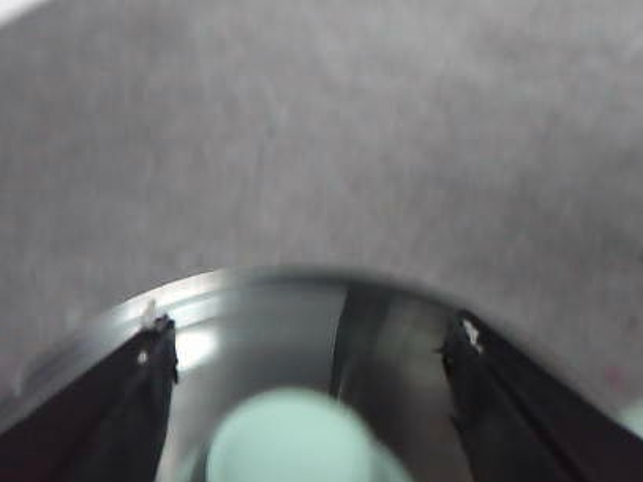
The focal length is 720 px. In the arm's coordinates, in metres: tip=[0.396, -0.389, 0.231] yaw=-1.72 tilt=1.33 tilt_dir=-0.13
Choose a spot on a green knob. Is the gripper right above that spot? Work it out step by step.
Green knob: pixel (289, 468)
Spot straight below the gripper: (323, 382)
Offset right in the image ≈ -0.005 m
Offset up in the image ≈ -0.018 m
Image right, in the arm's axes = (cos(yaw), sin(yaw)) = (cos(-1.72), sin(-1.72)) = (-0.149, -0.989)
Image up, in the arm's axes = (-sin(yaw), cos(yaw)) = (0.989, -0.149)
Move = offset right * image right + offset up * image up = -0.005 * (-0.149, -0.989) + (-0.018) * (0.989, -0.149) = (-0.017, 0.008) m
Goal = tip + move = (0.396, -0.389) + (-0.017, 0.008) = (0.379, -0.381) m
Length of the move = sqrt((-0.017)^2 + 0.008^2) = 0.019 m
Lined up (within 0.02 m)? 0.019 < 0.02, so yes
